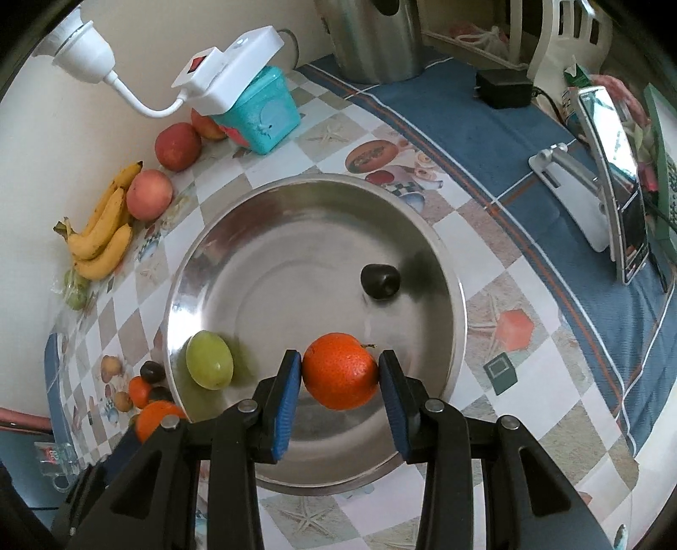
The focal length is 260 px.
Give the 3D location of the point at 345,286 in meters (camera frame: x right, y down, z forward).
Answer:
(0.006, -0.003, 0.191)

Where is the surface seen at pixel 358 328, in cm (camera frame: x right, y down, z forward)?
(1.5, 2.6, 18.0)

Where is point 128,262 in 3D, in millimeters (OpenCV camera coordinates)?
(-301, -42, 284)

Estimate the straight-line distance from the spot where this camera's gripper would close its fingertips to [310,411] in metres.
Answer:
0.069

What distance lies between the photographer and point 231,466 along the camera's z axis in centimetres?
5.0

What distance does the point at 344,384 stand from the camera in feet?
0.366

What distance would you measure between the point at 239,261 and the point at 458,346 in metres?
0.187

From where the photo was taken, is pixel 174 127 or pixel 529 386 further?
pixel 174 127

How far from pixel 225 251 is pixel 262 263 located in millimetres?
39

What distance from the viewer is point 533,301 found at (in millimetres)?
149

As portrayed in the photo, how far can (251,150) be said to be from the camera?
0.880 feet

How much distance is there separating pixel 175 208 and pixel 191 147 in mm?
93

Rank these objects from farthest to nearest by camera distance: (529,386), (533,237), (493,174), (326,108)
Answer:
(326,108) → (493,174) → (533,237) → (529,386)

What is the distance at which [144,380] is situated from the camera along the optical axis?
0.647ft

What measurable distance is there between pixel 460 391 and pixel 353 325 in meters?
0.088

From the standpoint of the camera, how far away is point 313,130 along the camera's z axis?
249 millimetres

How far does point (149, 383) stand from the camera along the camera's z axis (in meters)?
0.200

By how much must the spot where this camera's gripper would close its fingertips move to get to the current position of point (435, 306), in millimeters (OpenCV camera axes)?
(60, -27, 25)

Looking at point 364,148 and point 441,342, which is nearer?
point 441,342

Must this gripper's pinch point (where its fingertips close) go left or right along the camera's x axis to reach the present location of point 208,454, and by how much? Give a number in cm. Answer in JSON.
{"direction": "left", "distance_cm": 4.2}

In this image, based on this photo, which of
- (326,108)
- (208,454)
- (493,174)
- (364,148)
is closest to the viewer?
(208,454)

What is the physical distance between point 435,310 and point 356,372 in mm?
71

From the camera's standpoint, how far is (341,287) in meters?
0.191

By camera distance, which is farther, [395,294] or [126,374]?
[126,374]

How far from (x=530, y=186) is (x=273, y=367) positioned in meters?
0.269

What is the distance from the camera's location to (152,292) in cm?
24.8

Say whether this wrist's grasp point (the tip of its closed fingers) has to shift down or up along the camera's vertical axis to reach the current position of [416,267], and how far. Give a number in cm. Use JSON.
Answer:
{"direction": "up", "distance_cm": 5.2}
